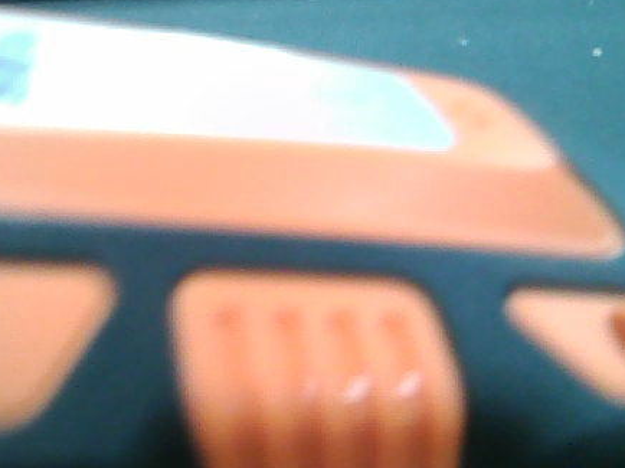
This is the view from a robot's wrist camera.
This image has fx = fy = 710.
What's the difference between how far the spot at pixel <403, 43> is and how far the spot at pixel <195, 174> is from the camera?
Approx. 505 mm
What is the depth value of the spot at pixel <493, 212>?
Approx. 74 mm
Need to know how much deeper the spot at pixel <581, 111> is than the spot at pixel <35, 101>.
Approx. 383 mm
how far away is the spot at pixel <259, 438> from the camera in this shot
Approx. 55 mm
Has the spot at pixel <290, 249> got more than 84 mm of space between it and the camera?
No
